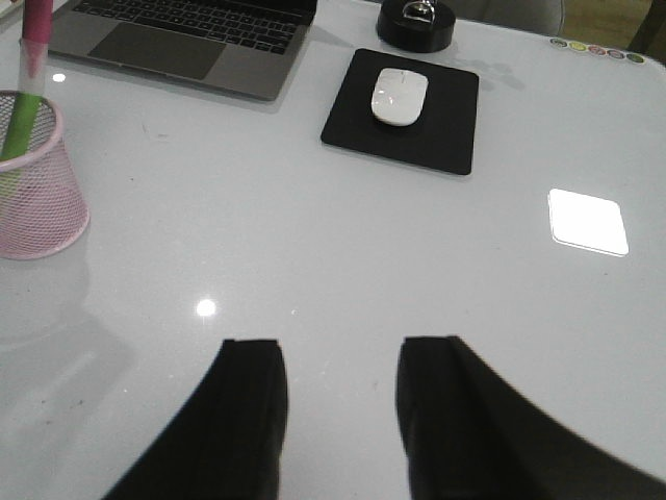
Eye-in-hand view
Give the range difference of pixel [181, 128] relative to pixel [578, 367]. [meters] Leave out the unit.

0.134

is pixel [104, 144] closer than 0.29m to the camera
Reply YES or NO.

NO

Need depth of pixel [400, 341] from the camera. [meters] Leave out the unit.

0.400

